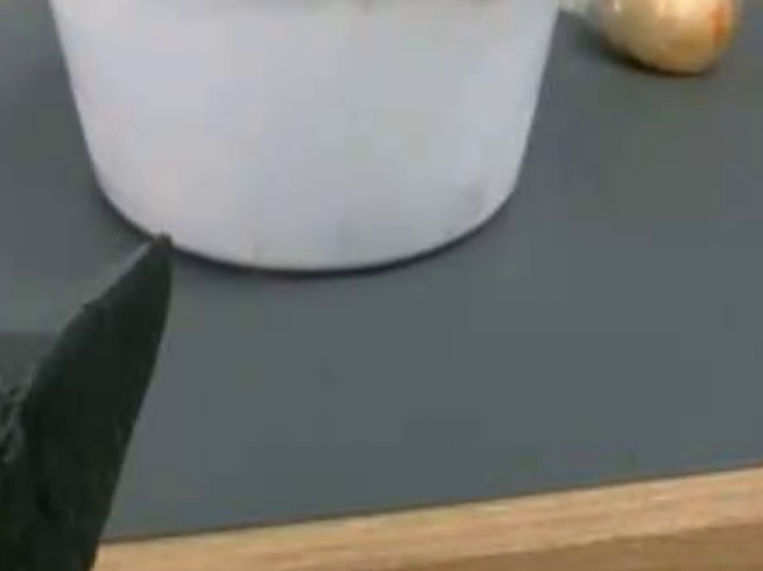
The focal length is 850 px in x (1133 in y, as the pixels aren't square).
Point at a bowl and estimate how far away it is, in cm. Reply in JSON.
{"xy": [301, 35], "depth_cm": 28.4}
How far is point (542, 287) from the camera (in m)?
0.337
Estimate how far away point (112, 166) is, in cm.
33.3
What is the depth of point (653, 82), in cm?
50.1
